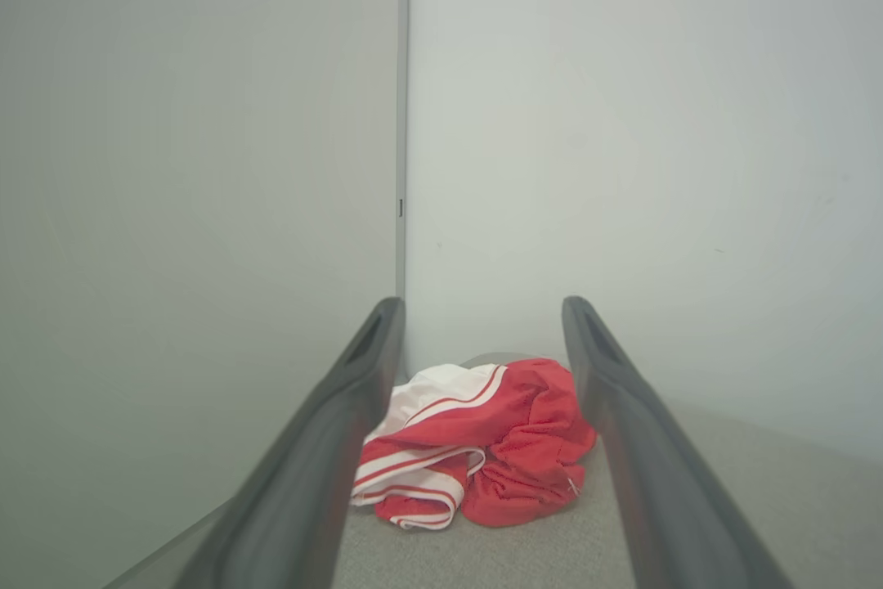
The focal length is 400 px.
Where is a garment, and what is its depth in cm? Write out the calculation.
Pixel: (481, 446)
Edges: (467, 368), (478, 523)
Size in the image = sqrt((478 - 467)^2 + (523 - 368)^2) = 155 px
True size: about 13.9 cm
Depth = focal length * true size / size in the image = 400 * 13.9 / 155 = 35.9 cm
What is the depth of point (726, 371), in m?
0.627
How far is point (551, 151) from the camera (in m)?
0.691
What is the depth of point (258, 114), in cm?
56.9
